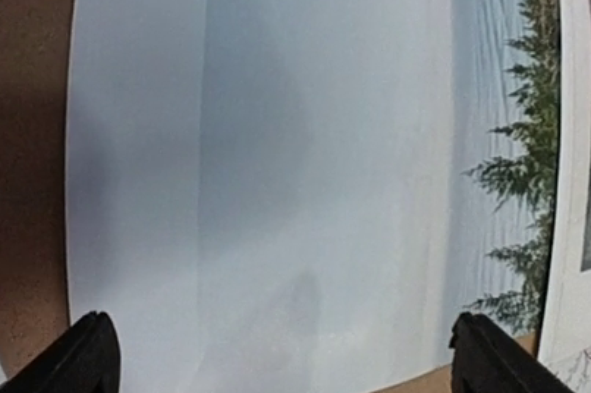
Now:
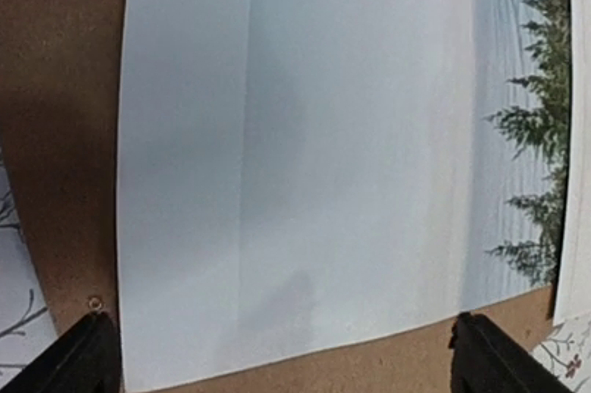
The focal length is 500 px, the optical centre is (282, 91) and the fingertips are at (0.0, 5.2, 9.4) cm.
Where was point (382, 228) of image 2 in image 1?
[350, 296]
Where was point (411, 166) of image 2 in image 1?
[381, 231]
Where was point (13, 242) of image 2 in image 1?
out of view
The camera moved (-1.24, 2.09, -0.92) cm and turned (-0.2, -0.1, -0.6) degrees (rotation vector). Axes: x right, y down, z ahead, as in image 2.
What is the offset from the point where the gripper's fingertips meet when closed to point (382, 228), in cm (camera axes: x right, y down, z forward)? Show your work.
In image 1: (350, 296)
Lens distortion: too large to triangulate
Estimated depth: about 17.0 cm
Right of the camera: about 3.5 cm
Down from the camera: about 4.8 cm
From the fingertips = (right, down, depth) - fingertips = (3.5, 4.8, 17.0) - (0.0, 5.2, 9.4) = (3.5, -0.4, 7.6) cm
Between the fingers? no
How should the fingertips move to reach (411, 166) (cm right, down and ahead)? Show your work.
In image 1: (381, 231)
Lens distortion: small
Without the rotation = (381, 231) rotated by (0.2, 0.1, 0.6) degrees = (380, 230)
Parallax in y = 230 - 166 = 64 px
Pixels from centre = 230 - 91 = 139 px
Depth = (focal length * move down - pixels from centre * move ahead) / parallax = (500 * 2.09 - 139 * (-0.92)) / 64 = (1045 - (-127.88)) / 64 = 1172.88 / 64 = 18.3 cm
Right of the camera: about 4.9 cm
Down from the camera: about 2.8 cm
From the fingertips = (right, down, depth) - fingertips = (4.9, 2.8, 18.3) - (0.0, 5.2, 9.4) = (4.9, -2.4, 8.9) cm
Between the fingers? no
